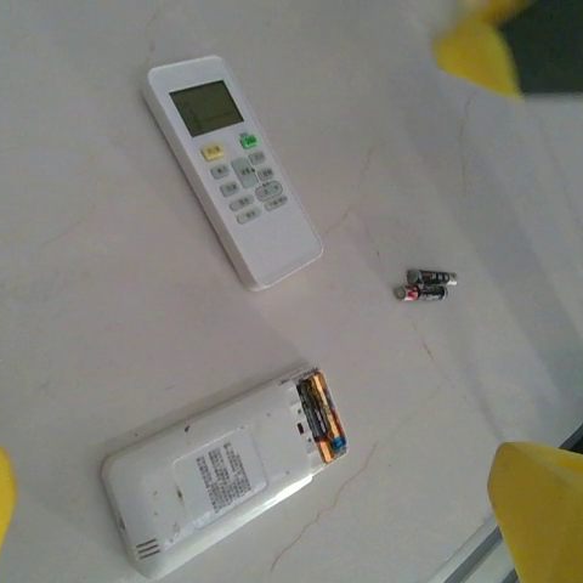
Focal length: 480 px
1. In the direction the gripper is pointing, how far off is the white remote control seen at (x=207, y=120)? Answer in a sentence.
Measured along the approach axis, the fingertips are short of the white remote control seen at (x=207, y=120) by 20.4cm.
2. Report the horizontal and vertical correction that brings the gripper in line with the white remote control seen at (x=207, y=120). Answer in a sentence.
In the wrist camera view, aligning the jaws with the white remote control seen at (x=207, y=120) takes a move of 2.3cm left and 4.3cm up.
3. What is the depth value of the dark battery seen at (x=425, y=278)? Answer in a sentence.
The z-distance from the camera to the dark battery seen at (x=425, y=278) is 32.7cm.
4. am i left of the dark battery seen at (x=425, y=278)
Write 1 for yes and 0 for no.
1
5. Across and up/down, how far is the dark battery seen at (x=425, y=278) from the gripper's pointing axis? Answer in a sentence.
To line the gripper up with the dark battery seen at (x=425, y=278) in its own frame, it should move 12.2cm right and 6.2cm down.
